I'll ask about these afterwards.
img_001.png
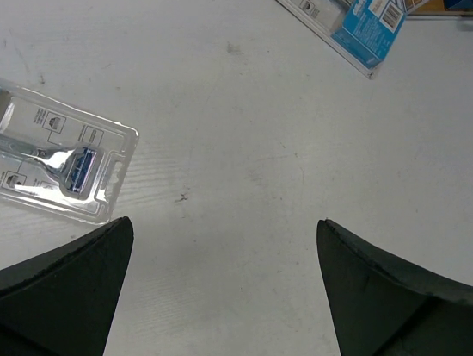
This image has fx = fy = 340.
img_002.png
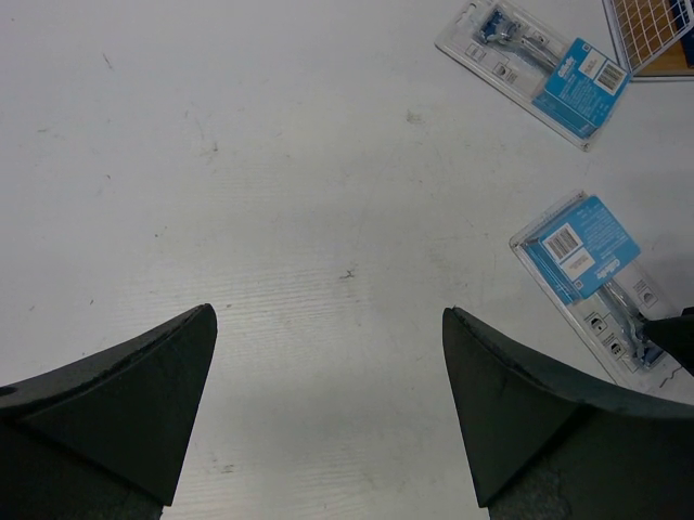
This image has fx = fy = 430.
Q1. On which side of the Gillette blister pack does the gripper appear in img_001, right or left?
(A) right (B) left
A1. A

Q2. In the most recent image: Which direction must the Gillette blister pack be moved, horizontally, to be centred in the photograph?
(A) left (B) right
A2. A

